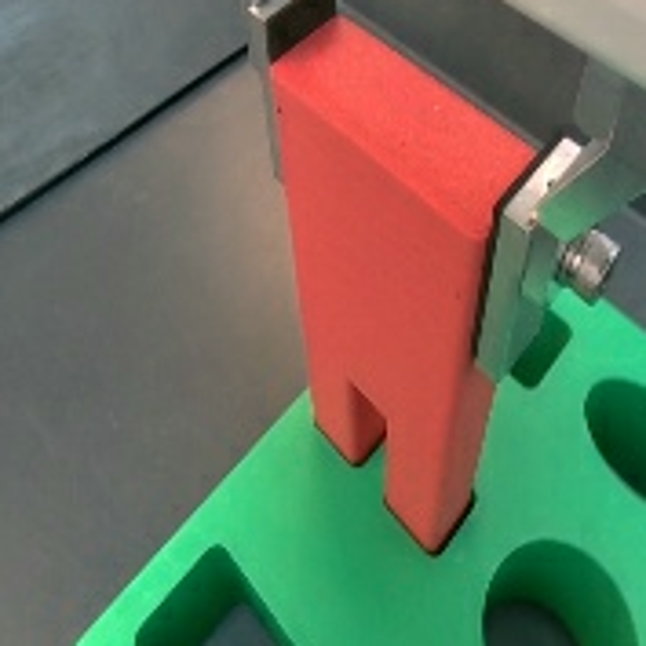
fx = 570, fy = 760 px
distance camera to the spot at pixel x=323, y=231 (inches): 5.7
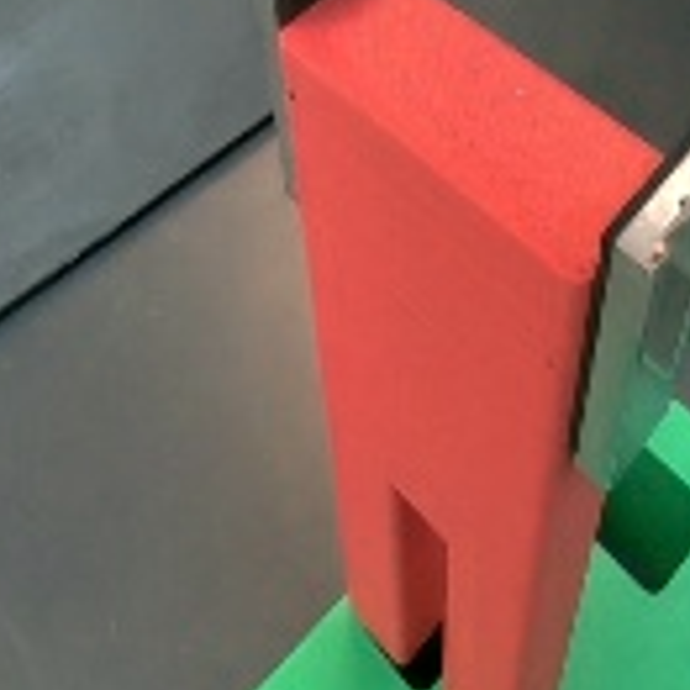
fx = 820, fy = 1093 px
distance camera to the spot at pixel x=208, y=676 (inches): 11.7
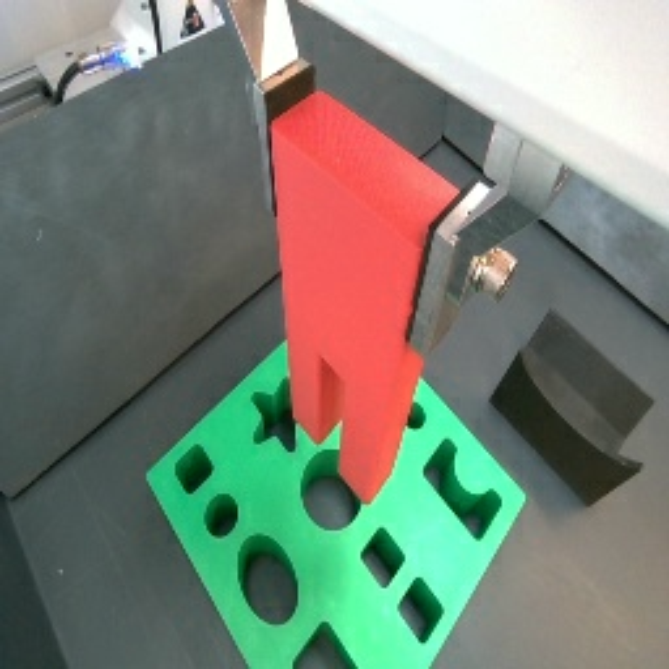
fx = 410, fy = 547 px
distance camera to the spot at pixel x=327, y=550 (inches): 12.6
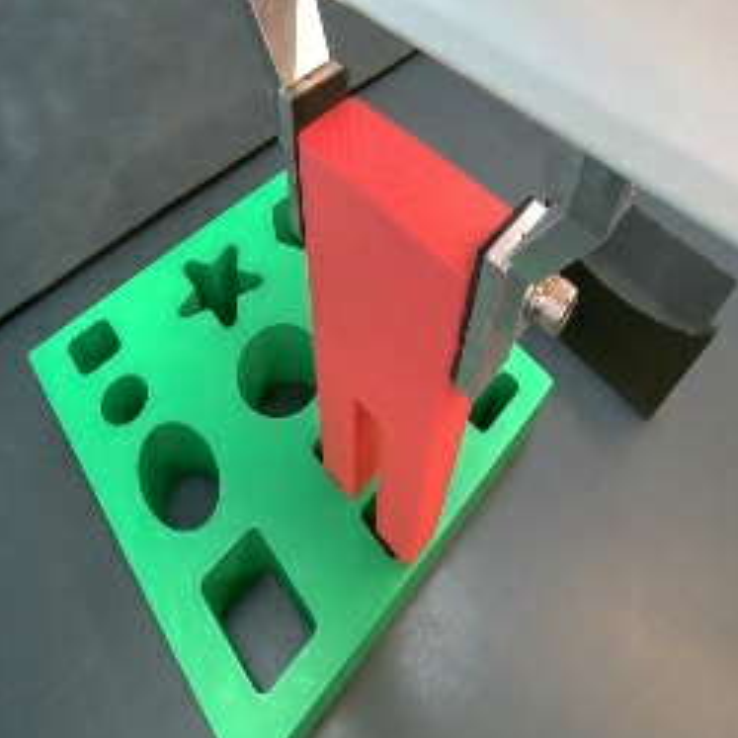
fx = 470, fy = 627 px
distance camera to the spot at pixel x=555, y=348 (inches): 14.1
